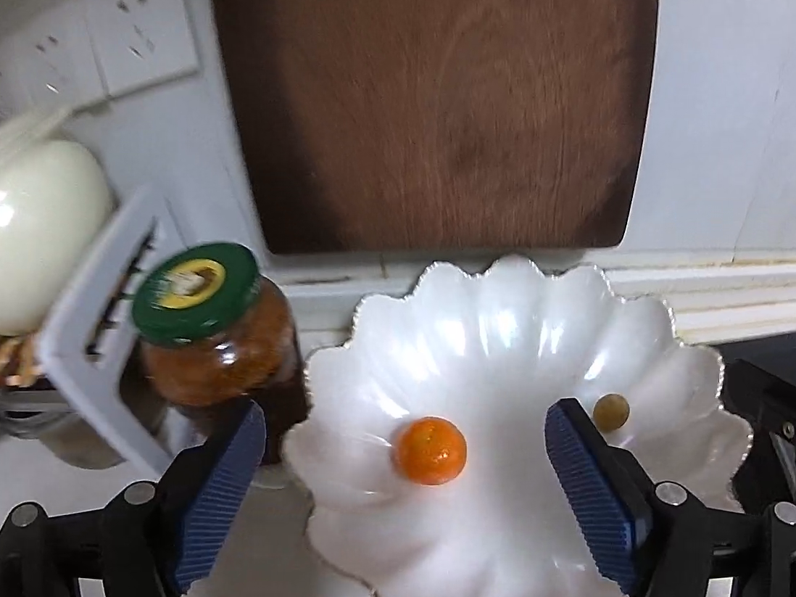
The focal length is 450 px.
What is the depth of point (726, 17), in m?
0.212
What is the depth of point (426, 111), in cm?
25.4
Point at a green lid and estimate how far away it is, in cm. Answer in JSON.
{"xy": [198, 292], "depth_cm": 22.7}
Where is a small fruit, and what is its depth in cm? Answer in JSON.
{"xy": [431, 446], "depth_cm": 25.8}
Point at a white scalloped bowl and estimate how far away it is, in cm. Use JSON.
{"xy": [480, 557], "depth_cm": 22.9}
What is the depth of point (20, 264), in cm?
19.8
